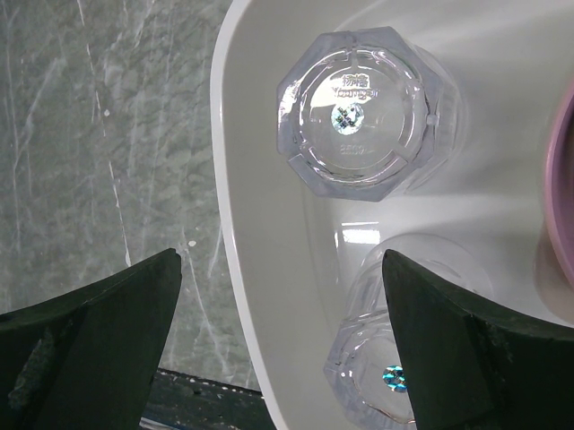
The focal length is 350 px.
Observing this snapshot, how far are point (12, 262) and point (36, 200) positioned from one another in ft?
0.375

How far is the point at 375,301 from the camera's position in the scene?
0.162 meters

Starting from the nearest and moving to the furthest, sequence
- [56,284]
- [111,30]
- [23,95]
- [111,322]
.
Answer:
1. [111,322]
2. [111,30]
3. [23,95]
4. [56,284]

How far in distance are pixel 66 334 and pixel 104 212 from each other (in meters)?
0.303

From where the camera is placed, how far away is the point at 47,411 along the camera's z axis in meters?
0.072

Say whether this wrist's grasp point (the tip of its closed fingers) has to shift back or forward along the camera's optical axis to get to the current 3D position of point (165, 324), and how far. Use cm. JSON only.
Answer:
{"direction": "back", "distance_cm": 1.8}

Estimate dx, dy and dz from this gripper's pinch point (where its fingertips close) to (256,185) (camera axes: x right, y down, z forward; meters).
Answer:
(-0.015, -0.033, 0.045)

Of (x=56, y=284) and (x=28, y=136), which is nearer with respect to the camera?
(x=28, y=136)

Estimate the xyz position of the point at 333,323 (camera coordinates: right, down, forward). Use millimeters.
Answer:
(27, 78, 247)

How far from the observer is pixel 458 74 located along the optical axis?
7.50 inches

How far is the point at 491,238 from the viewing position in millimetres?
198

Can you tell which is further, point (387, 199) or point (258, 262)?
point (387, 199)

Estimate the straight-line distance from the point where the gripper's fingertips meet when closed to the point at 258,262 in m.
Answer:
0.049

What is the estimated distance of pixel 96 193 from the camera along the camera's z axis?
0.343m

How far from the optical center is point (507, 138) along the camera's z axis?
0.610ft

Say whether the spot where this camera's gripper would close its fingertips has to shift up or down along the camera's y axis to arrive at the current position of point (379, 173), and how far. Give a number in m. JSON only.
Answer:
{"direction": "up", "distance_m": 0.034}

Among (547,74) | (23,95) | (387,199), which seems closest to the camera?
(547,74)

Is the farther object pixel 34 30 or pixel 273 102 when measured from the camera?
pixel 34 30

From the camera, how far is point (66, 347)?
0.247 ft

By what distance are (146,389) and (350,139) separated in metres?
0.114

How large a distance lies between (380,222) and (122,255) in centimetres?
25.8

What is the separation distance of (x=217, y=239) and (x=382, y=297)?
0.543 feet

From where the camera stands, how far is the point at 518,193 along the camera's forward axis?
0.188m

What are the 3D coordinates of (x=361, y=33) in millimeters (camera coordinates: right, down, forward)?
(24, -65, 126)

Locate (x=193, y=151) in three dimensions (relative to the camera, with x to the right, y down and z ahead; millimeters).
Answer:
(-81, -49, 282)

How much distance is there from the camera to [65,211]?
37.1 cm

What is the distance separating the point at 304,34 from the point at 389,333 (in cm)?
15.1
